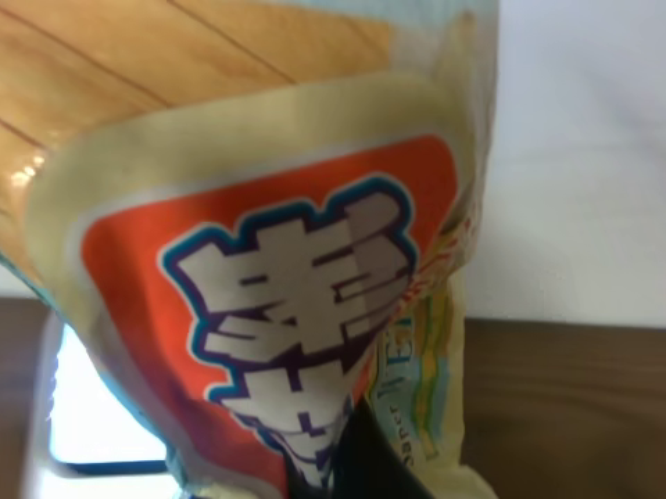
camera range to the surface at (504, 456): 26.3cm
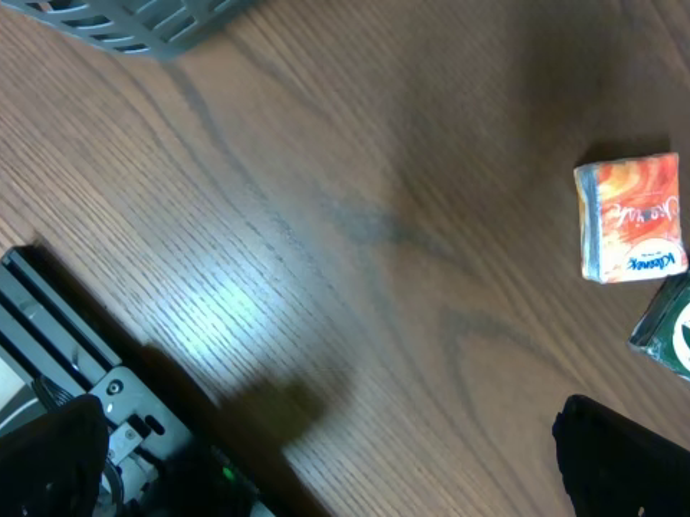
camera range to the surface at (651, 326): 30.0cm
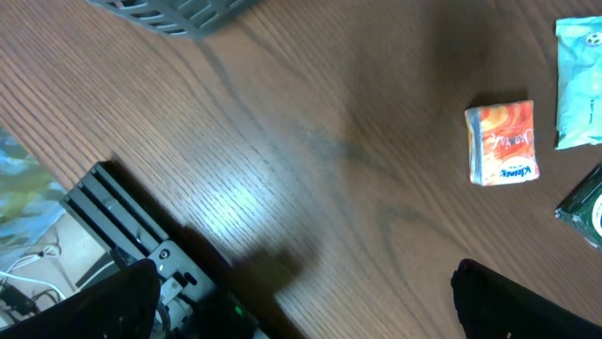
camera range to the surface at (173, 238): 30.5cm
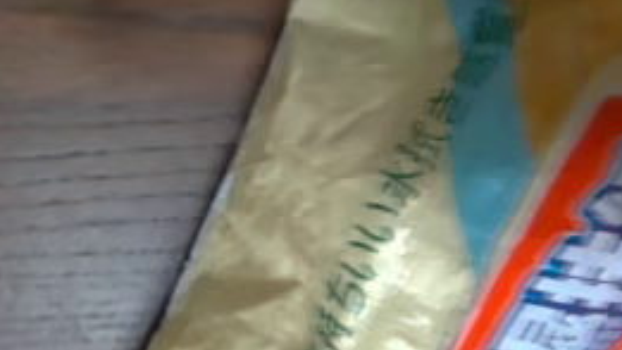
camera range to the surface at (346, 148): 12.1cm
